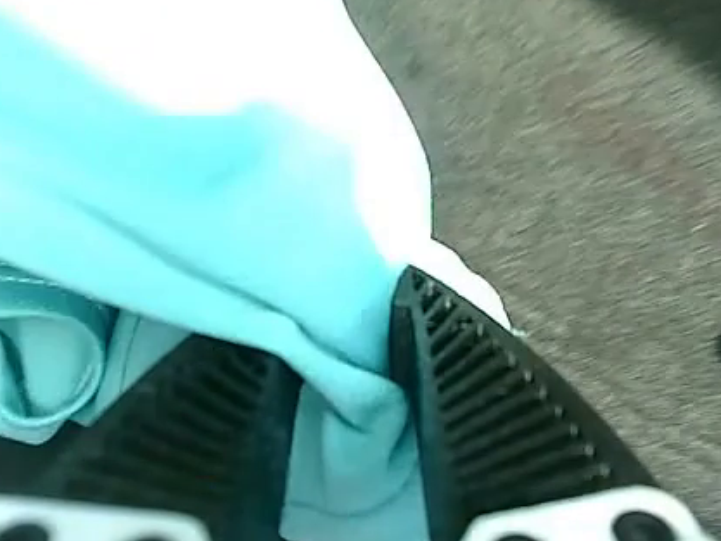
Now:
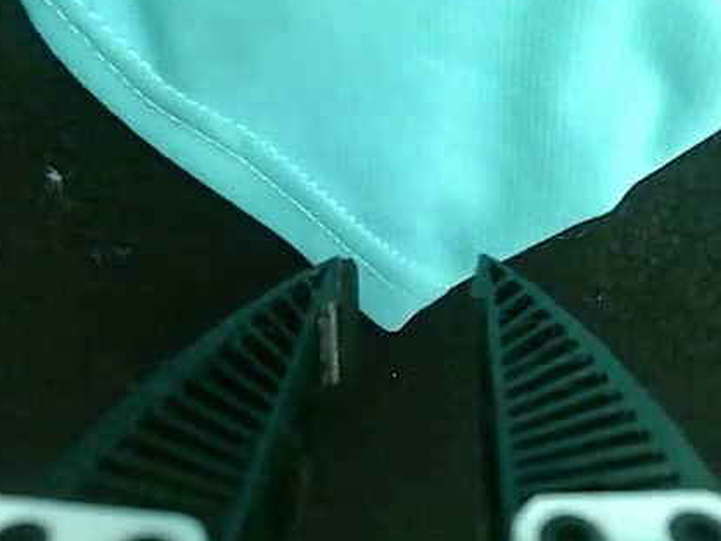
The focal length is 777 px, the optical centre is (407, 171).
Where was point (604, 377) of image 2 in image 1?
on the gripper
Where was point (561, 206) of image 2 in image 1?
hidden
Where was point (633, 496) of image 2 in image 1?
on the gripper
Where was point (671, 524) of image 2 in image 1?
on the gripper
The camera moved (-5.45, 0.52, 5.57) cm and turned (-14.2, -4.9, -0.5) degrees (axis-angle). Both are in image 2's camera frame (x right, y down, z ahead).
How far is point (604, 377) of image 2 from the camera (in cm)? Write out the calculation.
In image 1: it moves with the camera, so can't triangulate
Depth by eye ~ 9.9 cm
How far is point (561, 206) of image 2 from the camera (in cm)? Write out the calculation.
In image 1: hidden, so can't triangulate
Depth by eye ~ 16.5 cm
